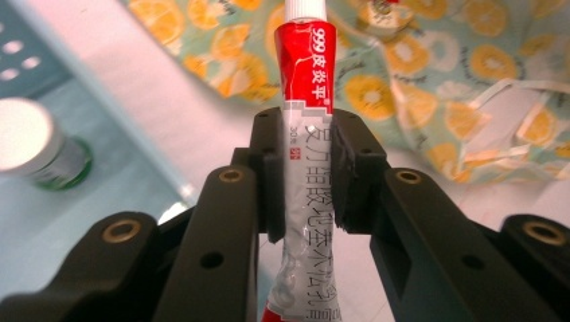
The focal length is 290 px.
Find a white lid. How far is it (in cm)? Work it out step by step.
Location: (30, 134)
Edge pixels: (32, 101), (32, 172)
Apparent span = 172 − 101 = 71 px
Physical span ≈ 3.8 cm
Depth = focal length × physical span ÷ apparent span = 290 × 3.8 ÷ 71 = 15.5 cm
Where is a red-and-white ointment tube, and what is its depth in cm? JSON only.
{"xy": [301, 301], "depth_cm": 9.6}
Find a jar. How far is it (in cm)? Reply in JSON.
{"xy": [46, 157], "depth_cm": 15.5}
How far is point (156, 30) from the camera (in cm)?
23.4
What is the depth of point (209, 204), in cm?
6.8
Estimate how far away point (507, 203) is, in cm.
24.7
